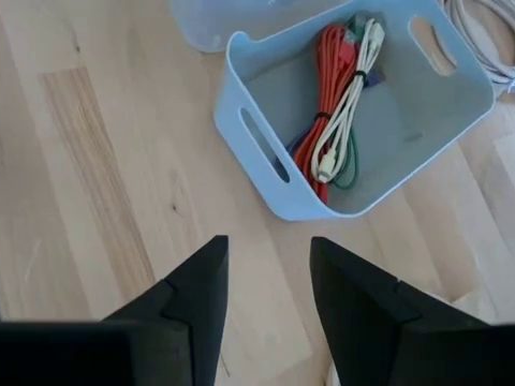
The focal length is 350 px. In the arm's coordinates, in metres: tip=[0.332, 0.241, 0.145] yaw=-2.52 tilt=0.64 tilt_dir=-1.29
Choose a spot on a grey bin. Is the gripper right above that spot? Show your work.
Grey bin: at (369, 161)
Spot straight below the gripper: (202, 267)
Offset right in the image ≈ 0.151 m
Offset up in the image ≈ 0.096 m
Image right, in the arm's axes = (cos(yaw), sin(yaw)) = (cos(-2.52), sin(-2.52)) = (-0.813, -0.582)
Image up, in the arm's axes = (-sin(yaw), cos(yaw)) = (0.582, -0.813)
Move = offset right × image right + offset up × image up = 0.151 × (-0.813, -0.582) + 0.096 × (0.582, -0.813) = (-0.067, -0.166) m
Goal = tip + move = (0.332, 0.241) + (-0.067, -0.166) = (0.265, 0.075) m
Distance to move = √((-0.067)² + (-0.166)²) = 0.179 m
Lined up (within 0.02 m)? 0.179 ≥ 0.02, so no
